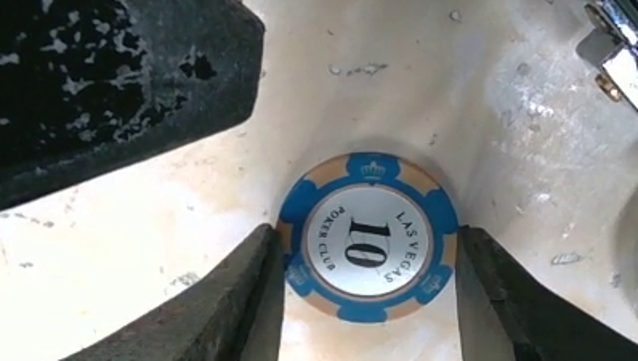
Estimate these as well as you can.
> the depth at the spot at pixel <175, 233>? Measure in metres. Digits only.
0.157
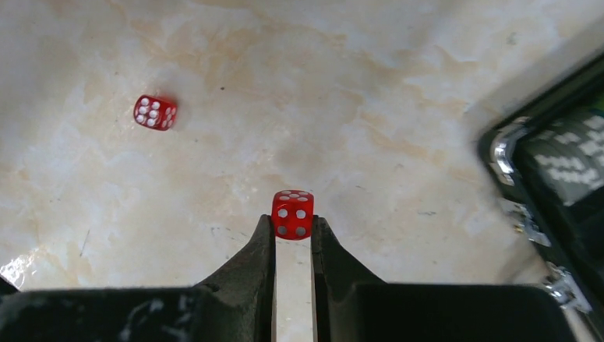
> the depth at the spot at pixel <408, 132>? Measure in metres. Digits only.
0.206
